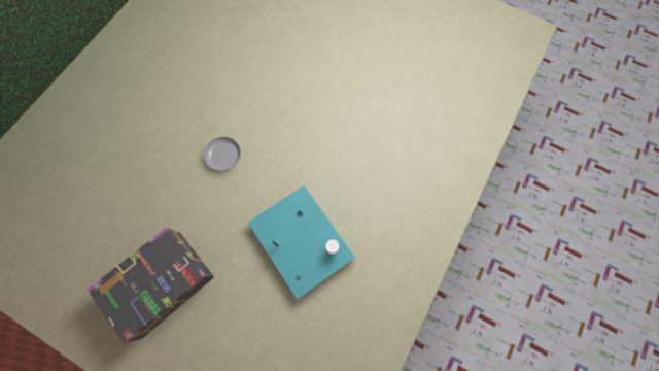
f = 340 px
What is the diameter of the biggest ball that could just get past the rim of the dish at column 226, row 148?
7 cm
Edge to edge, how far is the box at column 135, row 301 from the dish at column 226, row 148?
14 cm
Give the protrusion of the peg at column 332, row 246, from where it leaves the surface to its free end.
3 cm
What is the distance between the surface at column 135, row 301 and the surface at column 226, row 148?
32 cm
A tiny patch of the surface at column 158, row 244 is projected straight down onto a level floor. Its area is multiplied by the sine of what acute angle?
90 degrees
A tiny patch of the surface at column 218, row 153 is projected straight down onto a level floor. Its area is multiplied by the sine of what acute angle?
89 degrees
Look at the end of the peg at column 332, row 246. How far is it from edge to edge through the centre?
2 cm
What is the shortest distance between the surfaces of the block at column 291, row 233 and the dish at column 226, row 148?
11 cm
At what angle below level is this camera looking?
73 degrees
